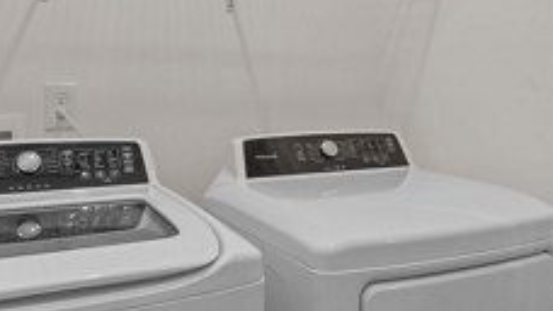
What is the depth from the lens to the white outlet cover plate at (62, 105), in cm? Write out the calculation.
Edges: (59, 82), (61, 134)
True size across the view: about 16.0 cm
Size in pixels = sqrt((61 - 59)^2 + (134 - 82)^2) = 52 px
Focal length: about 640 px
Depth = focal length * true size / size in pixels = 640 * 16.0 / 52 = 196.9 cm
